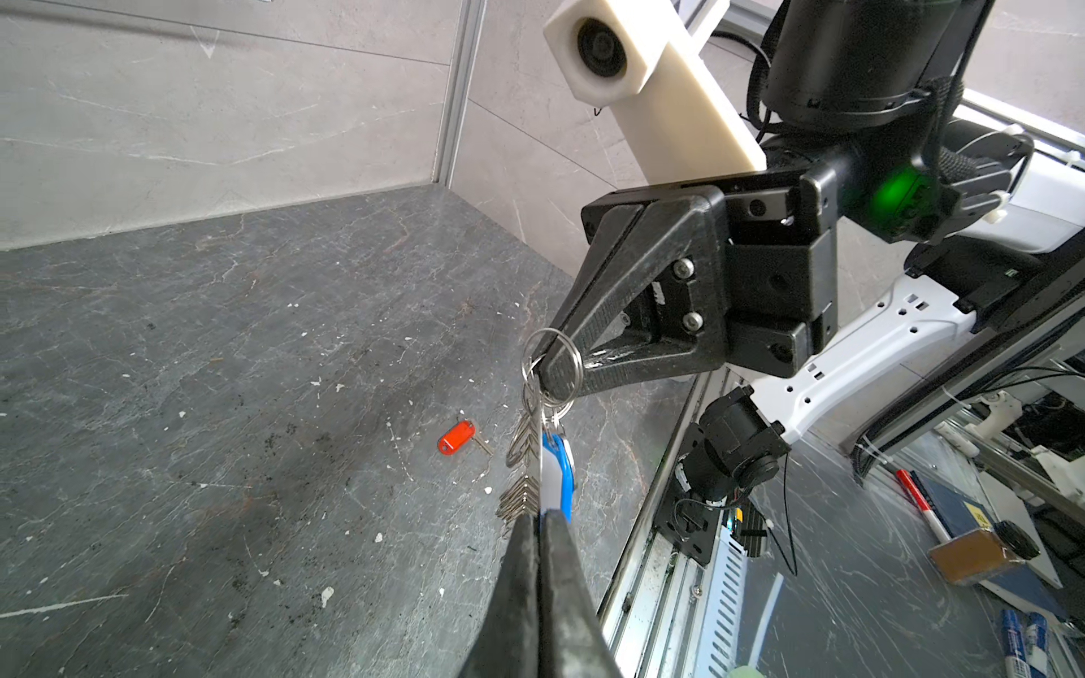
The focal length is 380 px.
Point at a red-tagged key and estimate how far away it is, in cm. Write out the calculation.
Position in the image: (458, 437)
Edge pixels: (440, 452), (472, 424)
Size in the image = sqrt((472 - 440)^2 + (452 - 424)^2) = 43 px
Real size ≈ 4.7 cm
Depth = focal length * real size / size in the image = 380 * 4.7 / 43 = 41.5 cm
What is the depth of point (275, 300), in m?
0.49
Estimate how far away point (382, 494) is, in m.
0.37
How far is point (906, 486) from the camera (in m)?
0.67
